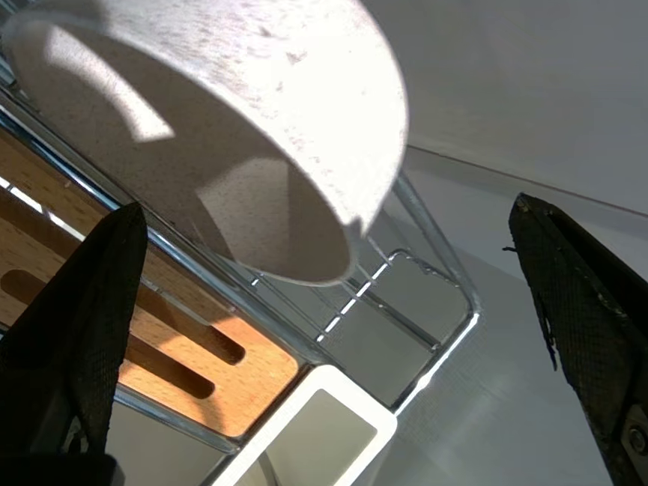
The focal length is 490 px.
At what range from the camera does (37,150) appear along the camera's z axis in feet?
0.404

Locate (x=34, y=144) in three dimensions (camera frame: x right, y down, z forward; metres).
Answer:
(-0.076, -0.026, 0.122)

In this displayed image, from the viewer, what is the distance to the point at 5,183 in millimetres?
122

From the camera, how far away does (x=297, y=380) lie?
0.638ft

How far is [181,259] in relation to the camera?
0.155m

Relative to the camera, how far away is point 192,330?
0.544 feet

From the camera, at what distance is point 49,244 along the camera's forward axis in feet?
0.437

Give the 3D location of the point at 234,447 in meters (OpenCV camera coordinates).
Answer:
(-0.037, 0.082, 0.193)

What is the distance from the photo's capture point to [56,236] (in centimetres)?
13.4

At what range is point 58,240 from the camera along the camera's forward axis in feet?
0.442

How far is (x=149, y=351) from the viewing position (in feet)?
0.527

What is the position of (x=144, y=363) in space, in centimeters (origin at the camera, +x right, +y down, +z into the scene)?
(-6.2, 4.1, 16.3)
